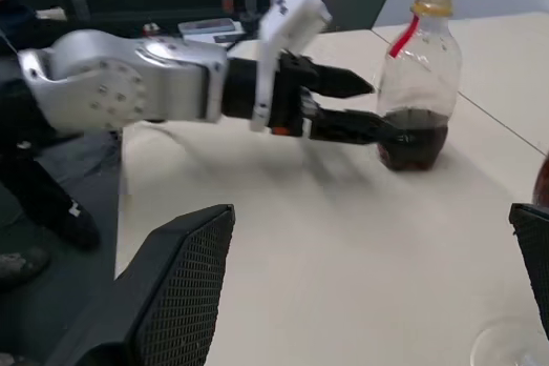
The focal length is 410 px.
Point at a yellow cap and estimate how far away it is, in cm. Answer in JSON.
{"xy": [433, 3], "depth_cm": 31.1}
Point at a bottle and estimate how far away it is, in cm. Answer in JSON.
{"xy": [423, 61], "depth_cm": 33.4}
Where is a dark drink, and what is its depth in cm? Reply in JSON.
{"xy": [414, 150], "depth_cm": 37.5}
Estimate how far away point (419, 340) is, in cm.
25.2
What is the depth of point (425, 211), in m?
0.348
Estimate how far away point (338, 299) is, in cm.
27.4
